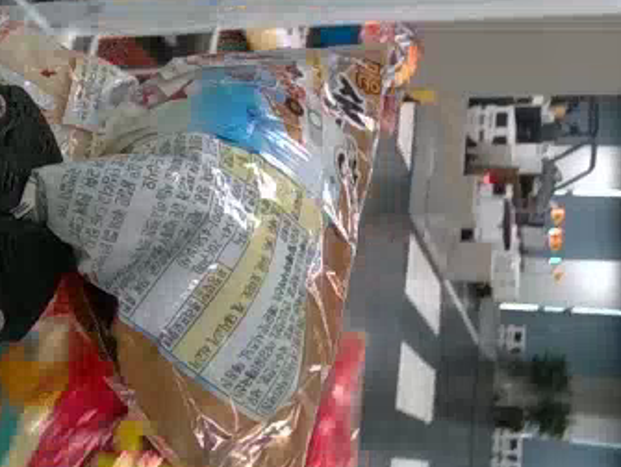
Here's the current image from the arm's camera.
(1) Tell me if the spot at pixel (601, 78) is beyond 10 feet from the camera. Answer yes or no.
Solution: no
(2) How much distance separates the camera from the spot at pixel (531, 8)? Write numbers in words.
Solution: one foot
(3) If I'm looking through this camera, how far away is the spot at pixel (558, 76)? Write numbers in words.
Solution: seven feet
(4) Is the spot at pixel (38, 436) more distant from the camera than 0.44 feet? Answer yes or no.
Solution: yes
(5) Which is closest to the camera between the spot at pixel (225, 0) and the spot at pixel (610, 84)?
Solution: the spot at pixel (225, 0)
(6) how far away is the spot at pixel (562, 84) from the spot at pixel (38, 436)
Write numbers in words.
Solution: seven feet
